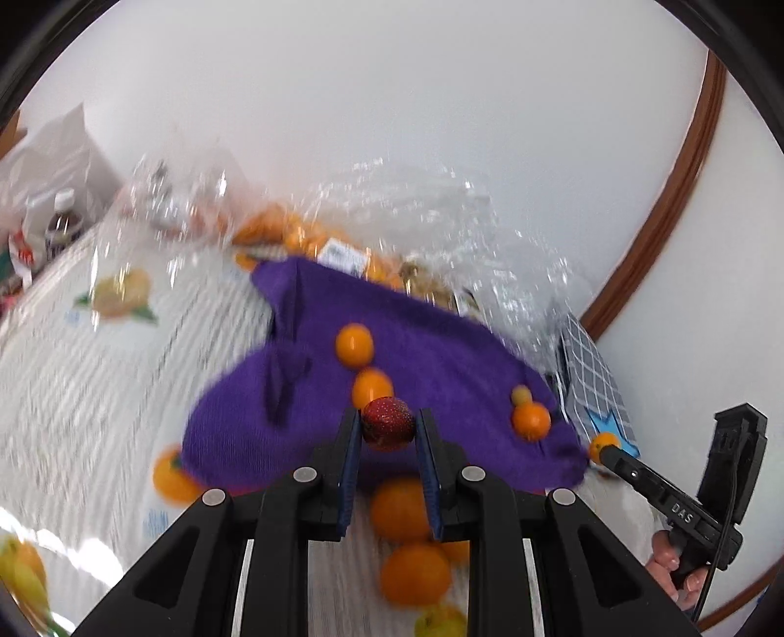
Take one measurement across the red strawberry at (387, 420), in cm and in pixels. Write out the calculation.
Actual span ≈ 2.2 cm
Edge pixels: (385, 396), (391, 451)
Apparent span = √((391 − 385)² + (451 − 396)²) = 55 px
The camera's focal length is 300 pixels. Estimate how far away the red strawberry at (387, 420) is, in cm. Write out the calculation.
Depth = focal length × actual span ÷ apparent span = 300 × 2.2 ÷ 55 = 12.0 cm
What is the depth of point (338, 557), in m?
0.138
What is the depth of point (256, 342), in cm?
22.9
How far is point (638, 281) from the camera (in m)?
0.560
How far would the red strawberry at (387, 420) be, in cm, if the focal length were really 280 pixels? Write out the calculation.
Depth = focal length × actual span ÷ apparent span = 280 × 2.2 ÷ 55 = 11.2 cm
